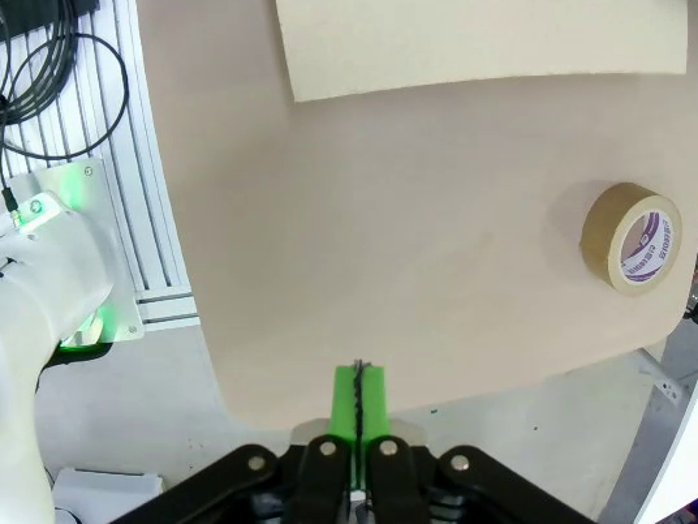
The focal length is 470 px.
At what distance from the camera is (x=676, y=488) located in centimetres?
74.9

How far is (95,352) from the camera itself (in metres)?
0.544

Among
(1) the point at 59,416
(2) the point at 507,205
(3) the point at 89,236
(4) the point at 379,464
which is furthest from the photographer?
(1) the point at 59,416

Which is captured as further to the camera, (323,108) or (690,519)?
(690,519)

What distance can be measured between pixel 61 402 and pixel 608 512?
302.6 cm

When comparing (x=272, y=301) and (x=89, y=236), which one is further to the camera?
(x=89, y=236)

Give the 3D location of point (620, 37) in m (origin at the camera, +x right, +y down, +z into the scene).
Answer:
(0.188, -0.154, 0.255)

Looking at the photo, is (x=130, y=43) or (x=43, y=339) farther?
(x=130, y=43)

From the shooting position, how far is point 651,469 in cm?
218.6

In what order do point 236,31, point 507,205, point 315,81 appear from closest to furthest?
point 315,81 < point 236,31 < point 507,205

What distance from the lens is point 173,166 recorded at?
0.361 metres

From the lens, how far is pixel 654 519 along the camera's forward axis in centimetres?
78.8

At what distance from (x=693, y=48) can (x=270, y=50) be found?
0.457 meters

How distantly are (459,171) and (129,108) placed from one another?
14.20 inches

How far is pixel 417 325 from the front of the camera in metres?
0.452

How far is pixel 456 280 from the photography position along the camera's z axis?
44.0cm

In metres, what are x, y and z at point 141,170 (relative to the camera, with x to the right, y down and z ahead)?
(-0.238, -0.106, 0.491)

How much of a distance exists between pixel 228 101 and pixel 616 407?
2.210 meters

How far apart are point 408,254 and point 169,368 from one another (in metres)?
1.259

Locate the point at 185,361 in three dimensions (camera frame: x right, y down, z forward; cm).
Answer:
(-53.5, 32.7, 143.9)

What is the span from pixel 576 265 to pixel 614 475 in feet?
7.912

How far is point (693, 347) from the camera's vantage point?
71.69 inches

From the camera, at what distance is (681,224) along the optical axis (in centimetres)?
40.4
